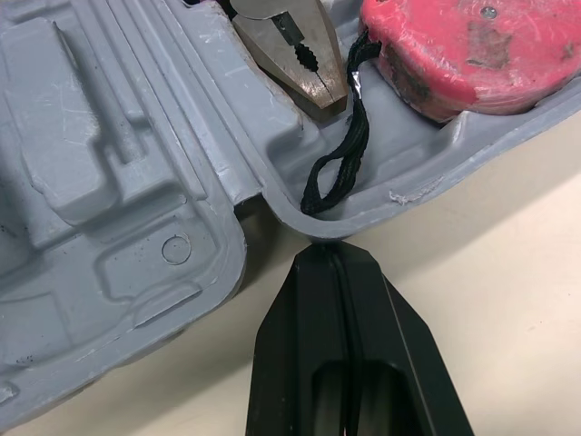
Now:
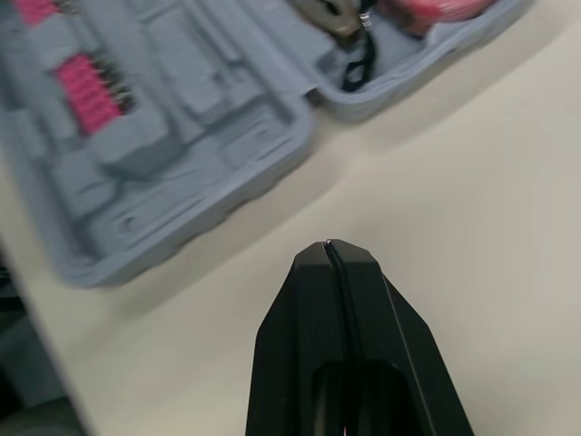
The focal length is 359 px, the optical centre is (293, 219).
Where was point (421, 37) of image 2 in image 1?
[440, 125]
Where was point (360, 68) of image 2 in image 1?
[338, 164]
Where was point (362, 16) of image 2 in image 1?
[351, 76]
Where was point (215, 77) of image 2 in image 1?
[99, 145]
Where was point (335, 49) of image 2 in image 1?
[302, 123]
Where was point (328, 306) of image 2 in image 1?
on the gripper
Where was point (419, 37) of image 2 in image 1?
[437, 124]
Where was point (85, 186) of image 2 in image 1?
out of view
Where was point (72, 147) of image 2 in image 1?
out of view
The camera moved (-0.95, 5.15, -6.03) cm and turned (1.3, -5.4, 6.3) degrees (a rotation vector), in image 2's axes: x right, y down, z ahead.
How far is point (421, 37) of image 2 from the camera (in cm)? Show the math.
Same point in image 1: (440, 125)
Lens distortion: small
Without the rotation = (440, 125) rotated by (-1.3, 5.4, -6.3) degrees = (469, 112)
Shift in y = 112 - 37 = 75 px
Pixels from centre = 112 - 219 = -107 px
Depth = (focal length × move down - pixels from centre × move ahead) / shift = (359 × 5.15 - (-107) × (-6.03)) / 75 = (1848.85 - 645.21) / 75 = 1203.64 / 75 = 16.0 cm
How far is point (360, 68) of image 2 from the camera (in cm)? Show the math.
Same point in image 1: (338, 164)
Lens distortion: small
Without the rotation = (338, 164) rotated by (-1.3, 5.4, -6.3) degrees = (367, 165)
Shift in y = 165 - 68 = 97 px
Pixels from centre = 165 - 219 = -54 px
Depth = (focal length × move down - pixels from centre × move ahead) / shift = (359 × 5.15 - (-54) × (-6.03)) / 97 = (1848.85 - 325.62) / 97 = 1523.23 / 97 = 15.7 cm
